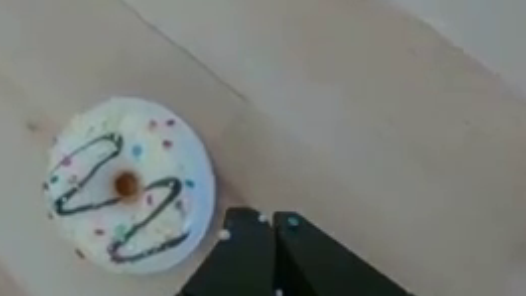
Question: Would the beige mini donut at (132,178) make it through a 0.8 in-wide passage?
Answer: no

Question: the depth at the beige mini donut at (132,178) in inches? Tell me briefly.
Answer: The camera is separated from the beige mini donut at (132,178) by 6.9 in.

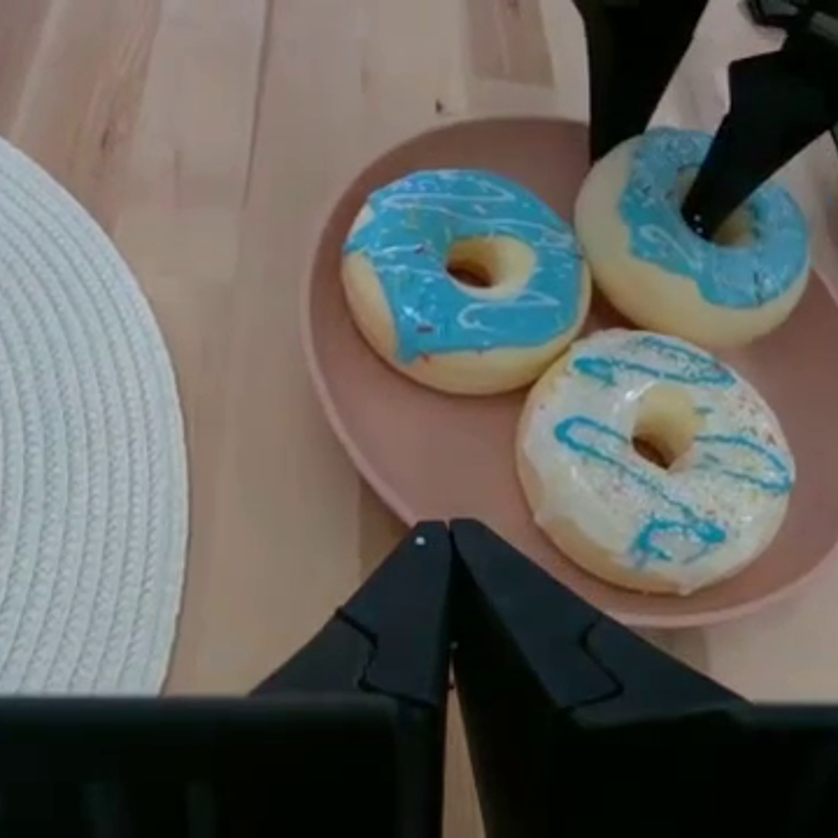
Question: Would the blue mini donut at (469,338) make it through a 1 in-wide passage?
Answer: no

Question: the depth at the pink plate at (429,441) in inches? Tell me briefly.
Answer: The camera is separated from the pink plate at (429,441) by 9.1 in.

